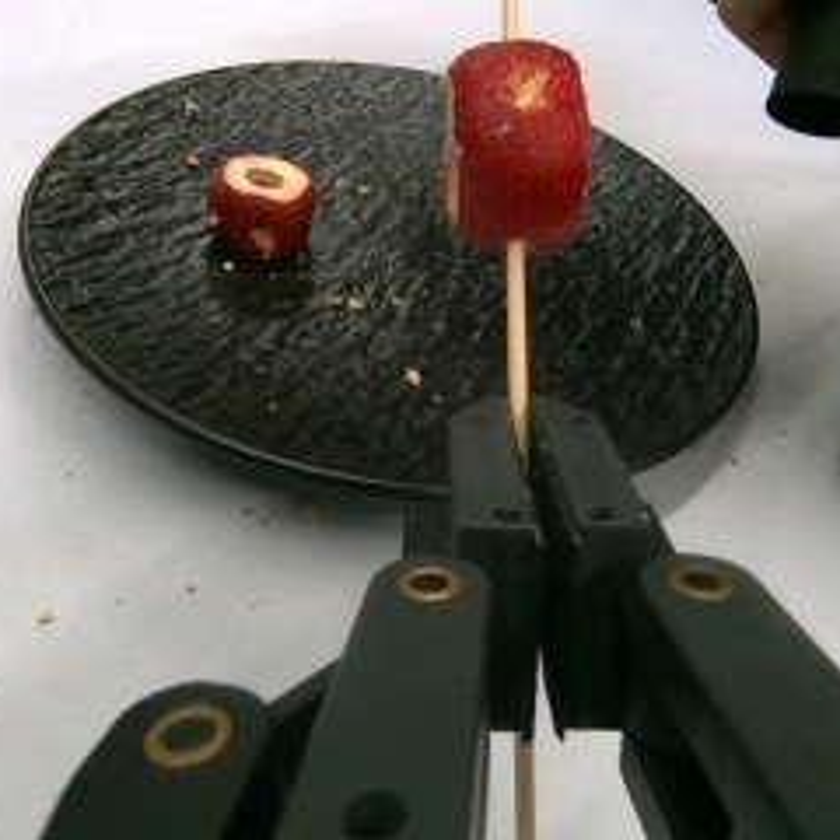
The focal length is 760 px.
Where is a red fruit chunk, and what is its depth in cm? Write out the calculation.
Location: (260, 201)
Endpoints: (208, 208), (313, 208)
Size in the image = 313 − 208 = 105 px
True size ≈ 2.8 cm
Distance from the camera = focal length × true size ÷ size in the image = 760 × 2.8 ÷ 105 = 20.3 cm
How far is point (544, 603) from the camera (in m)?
0.09
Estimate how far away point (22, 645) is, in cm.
14.1
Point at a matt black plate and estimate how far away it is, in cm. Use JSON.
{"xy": [316, 386], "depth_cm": 18.2}
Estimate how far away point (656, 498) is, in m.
0.19
